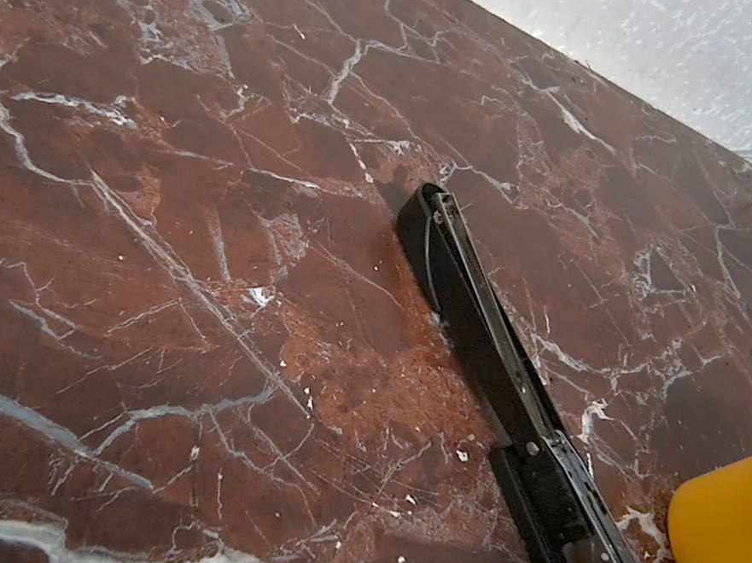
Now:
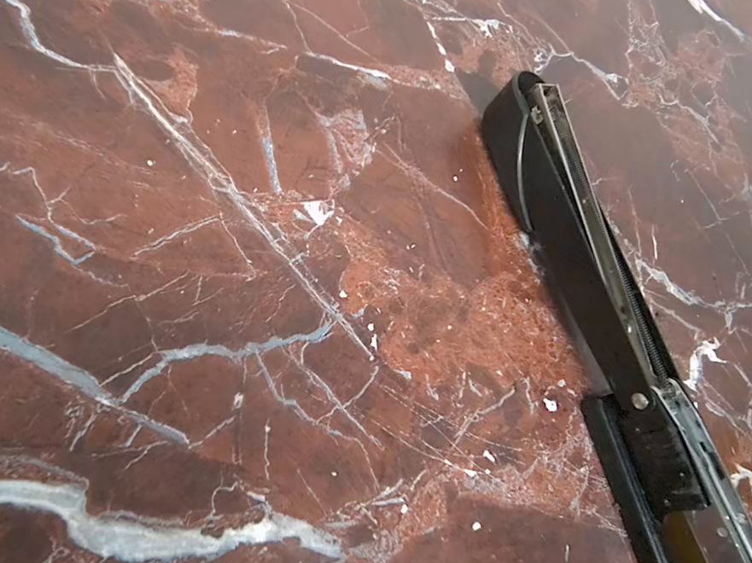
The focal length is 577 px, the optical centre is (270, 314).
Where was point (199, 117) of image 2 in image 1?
[162, 220]
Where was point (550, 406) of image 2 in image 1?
[462, 457]
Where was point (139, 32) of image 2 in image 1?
[112, 154]
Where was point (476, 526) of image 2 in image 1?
[401, 560]
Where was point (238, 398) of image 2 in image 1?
[195, 451]
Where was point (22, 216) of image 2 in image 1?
[15, 301]
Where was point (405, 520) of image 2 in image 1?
[339, 555]
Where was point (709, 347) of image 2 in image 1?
[598, 407]
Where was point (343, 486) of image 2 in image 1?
[285, 525]
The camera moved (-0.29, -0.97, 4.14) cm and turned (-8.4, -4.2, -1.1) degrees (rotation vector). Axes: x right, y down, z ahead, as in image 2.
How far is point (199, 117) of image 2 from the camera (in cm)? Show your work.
Match in image 1: (162, 220)
Lens distortion: small, but non-square pixels can throw off triangulation
Estimated depth: about 21.7 cm
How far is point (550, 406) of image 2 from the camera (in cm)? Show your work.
Match in image 1: (462, 457)
Lens distortion: small, but non-square pixels can throw off triangulation
Estimated depth: about 24.1 cm
